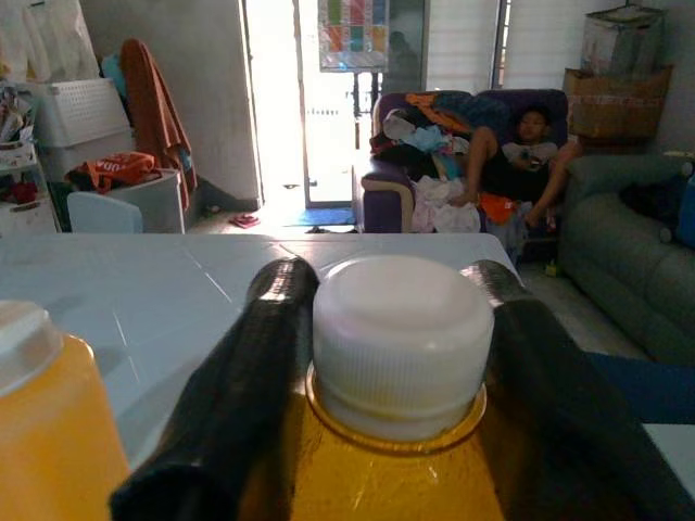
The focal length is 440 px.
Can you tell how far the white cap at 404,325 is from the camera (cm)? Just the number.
6.3
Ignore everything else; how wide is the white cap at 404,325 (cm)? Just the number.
2.6
